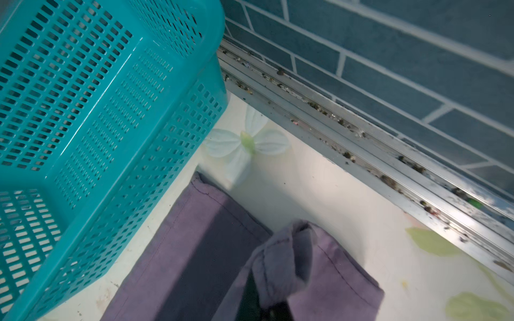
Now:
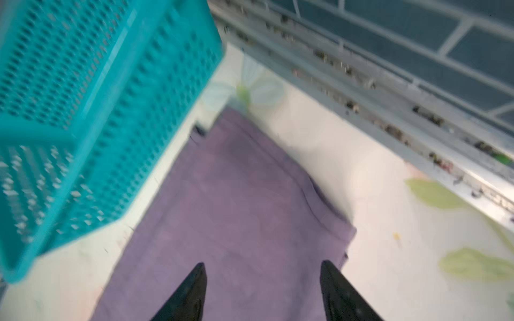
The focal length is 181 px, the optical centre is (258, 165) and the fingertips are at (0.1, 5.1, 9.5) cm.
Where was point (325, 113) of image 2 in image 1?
[328, 163]
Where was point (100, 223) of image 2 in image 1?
[80, 286]
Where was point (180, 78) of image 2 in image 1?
[189, 131]
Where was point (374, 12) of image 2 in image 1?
[367, 85]
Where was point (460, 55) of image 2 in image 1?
[441, 125]
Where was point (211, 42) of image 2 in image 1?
[219, 97]
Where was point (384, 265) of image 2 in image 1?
[397, 315]
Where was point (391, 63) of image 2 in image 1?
[378, 120]
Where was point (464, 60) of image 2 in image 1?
[444, 130]
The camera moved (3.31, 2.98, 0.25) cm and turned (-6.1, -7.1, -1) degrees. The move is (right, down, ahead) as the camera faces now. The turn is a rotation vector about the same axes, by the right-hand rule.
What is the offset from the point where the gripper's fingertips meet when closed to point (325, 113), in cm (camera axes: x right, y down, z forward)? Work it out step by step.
In image 1: (328, 163)
Lens distortion: small, but non-square pixels can throw off triangulation
Depth: about 18.2 cm
Right of the camera: about 6.8 cm
Down from the camera: about -4.9 cm
From the fingertips = (right, down, depth) - fingertips = (6.8, -4.9, 18.2) - (0.1, 5.1, 9.5) = (6.7, -10.0, 8.7) cm
Between the fingers? no
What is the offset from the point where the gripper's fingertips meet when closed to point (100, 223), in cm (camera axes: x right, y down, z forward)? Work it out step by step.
In image 1: (80, 286)
Lens distortion: small
With the camera's turn undone = (80, 286) rotated by (6.1, 7.1, 1) degrees = (126, 247)
Disparity in x = 126 - 100 = 26 px
Pixels from centre = 126 - 258 = -132 px
Depth = (focal length * move right - pixels from centre * move ahead) / disparity = (181 * 3.31 - (-132) * 0.25) / 26 = (599.11 - (-33)) / 26 = 632.11 / 26 = 24.3 cm
Right of the camera: about -21.4 cm
Down from the camera: about 7.3 cm
From the fingertips = (right, down, depth) - fingertips = (-21.4, 7.3, 24.3) - (0.1, 5.1, 9.5) = (-21.5, 2.2, 14.8) cm
Between the fingers? no
